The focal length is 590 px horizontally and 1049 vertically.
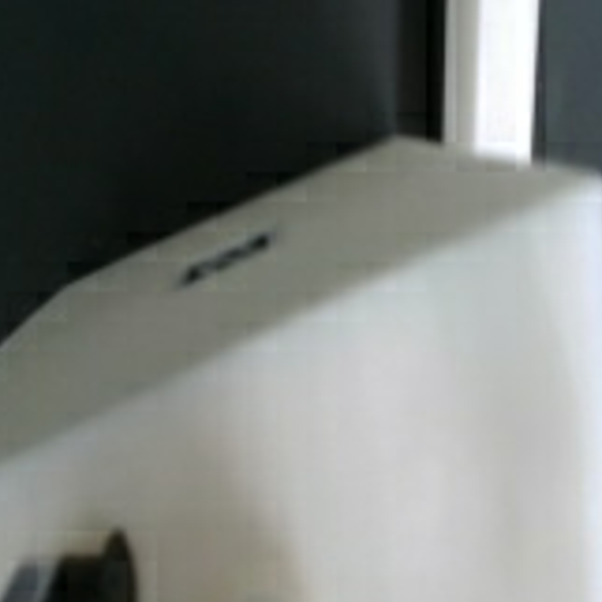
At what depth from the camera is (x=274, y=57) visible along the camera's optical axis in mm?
208

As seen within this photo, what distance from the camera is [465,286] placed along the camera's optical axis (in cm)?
9.9

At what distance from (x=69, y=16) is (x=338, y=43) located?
89 millimetres

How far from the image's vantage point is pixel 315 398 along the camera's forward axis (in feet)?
0.329

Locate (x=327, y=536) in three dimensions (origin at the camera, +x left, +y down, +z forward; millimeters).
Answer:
(-5, 23, 103)

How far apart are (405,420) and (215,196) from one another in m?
0.126

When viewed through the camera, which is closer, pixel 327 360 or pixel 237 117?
pixel 327 360

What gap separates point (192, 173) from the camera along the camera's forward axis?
211 mm

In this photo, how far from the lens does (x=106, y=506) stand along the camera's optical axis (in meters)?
0.100

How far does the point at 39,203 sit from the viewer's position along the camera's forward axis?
20.7 centimetres

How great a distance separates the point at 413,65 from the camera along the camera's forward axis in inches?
8.41

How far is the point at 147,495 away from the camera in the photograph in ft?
0.330

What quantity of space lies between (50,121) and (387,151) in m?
0.113

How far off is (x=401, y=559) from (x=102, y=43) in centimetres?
14.7

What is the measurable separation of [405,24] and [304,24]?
0.037 meters

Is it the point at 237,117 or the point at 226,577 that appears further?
the point at 237,117

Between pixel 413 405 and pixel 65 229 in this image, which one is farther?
pixel 65 229

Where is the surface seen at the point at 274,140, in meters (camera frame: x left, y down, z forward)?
(0.009, -0.033, 0.213)

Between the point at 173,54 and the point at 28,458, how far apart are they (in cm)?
12.2

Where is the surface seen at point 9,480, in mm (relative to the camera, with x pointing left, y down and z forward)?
(47, 16, 99)

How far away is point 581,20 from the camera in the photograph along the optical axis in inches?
8.58
